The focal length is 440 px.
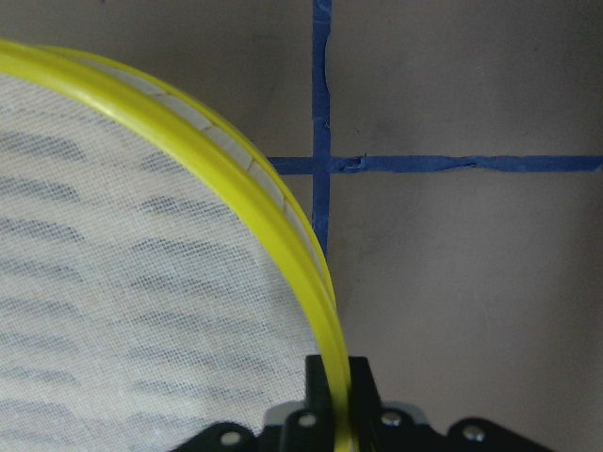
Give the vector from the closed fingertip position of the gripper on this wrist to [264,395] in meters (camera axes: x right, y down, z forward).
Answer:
(-0.028, 0.008, 0.012)

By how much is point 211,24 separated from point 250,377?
6.95 inches

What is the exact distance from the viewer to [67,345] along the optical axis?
173mm

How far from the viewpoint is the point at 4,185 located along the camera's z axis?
15.0 cm

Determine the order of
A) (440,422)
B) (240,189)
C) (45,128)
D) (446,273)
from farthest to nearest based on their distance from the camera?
(440,422)
(446,273)
(45,128)
(240,189)

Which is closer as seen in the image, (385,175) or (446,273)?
(385,175)

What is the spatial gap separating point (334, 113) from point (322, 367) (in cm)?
14.9

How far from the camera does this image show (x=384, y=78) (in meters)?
0.244

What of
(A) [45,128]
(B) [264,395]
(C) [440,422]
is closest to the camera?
(A) [45,128]

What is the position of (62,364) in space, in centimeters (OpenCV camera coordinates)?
(-9.9, 5.7, 17.5)

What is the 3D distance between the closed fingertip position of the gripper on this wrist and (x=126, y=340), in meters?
0.084

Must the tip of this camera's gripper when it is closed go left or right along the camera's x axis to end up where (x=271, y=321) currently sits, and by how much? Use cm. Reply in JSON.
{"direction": "left", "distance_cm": 2.4}

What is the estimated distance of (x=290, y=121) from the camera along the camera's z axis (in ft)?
0.802

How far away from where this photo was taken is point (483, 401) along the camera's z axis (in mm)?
305

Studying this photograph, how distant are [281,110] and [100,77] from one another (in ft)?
0.466

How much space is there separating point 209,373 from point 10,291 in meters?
0.082

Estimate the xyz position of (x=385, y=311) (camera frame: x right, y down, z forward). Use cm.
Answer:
(5.1, 5.7, 28.0)

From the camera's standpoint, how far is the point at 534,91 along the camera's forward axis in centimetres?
25.4

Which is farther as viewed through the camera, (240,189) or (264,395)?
(264,395)

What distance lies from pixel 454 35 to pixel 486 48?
0.020m

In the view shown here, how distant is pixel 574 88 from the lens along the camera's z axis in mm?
256

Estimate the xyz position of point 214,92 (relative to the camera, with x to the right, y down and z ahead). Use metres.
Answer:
(-0.050, -0.071, 0.236)

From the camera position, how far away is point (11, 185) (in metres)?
0.149

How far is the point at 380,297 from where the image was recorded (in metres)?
0.277

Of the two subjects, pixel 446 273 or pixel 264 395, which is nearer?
pixel 264 395

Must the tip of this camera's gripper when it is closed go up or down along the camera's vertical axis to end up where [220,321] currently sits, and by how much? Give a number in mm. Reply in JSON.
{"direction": "up", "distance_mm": 23}

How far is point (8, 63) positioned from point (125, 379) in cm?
12.5
